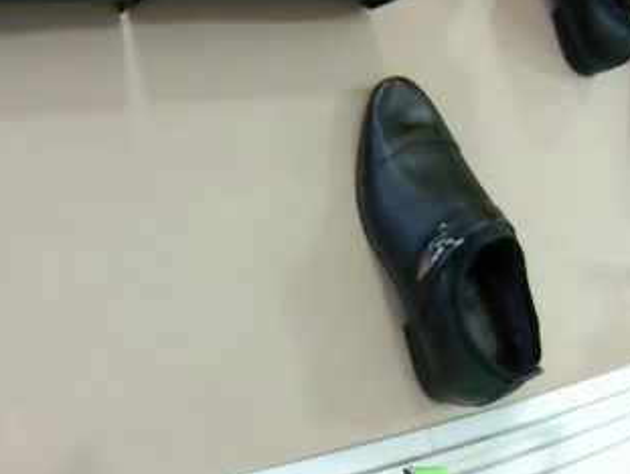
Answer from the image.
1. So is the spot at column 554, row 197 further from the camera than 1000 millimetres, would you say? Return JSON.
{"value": false}
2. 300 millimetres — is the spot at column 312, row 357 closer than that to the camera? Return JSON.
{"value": false}
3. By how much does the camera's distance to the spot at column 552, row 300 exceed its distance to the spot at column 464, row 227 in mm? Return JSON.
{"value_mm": 132}
